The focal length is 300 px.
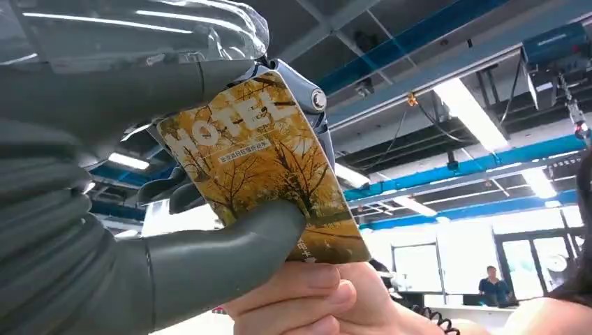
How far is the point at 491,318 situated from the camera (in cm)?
210.7
